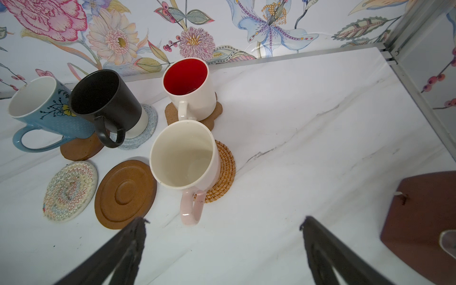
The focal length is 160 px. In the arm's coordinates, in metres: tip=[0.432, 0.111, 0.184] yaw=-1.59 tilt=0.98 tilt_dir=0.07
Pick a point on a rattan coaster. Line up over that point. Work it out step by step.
Rattan coaster: pixel (226, 168)
Spot straight below the gripper: (238, 231)
Gap right in the image ≈ -0.018 m
Gap up in the image ≈ 0.091 m
Image right, in the arm's axes = (cos(yaw), sin(yaw)) = (cos(-1.59), sin(-1.59)) = (-0.019, -1.000)
Image up, in the arm's axes = (-sin(yaw), cos(yaw)) = (1.000, -0.019)
Move = gap right × image right + gap up × image up = -0.018 × (-0.019, -1.000) + 0.091 × (1.000, -0.019) = (0.091, 0.016) m
New position = tip + move = (0.432, 0.111) + (0.091, 0.016) = (0.523, 0.127) m
Length of the move = √(0.091² + 0.016²) = 0.092 m
Lined up before the move (within 0.02 m)? 0.092 ≥ 0.02, so no
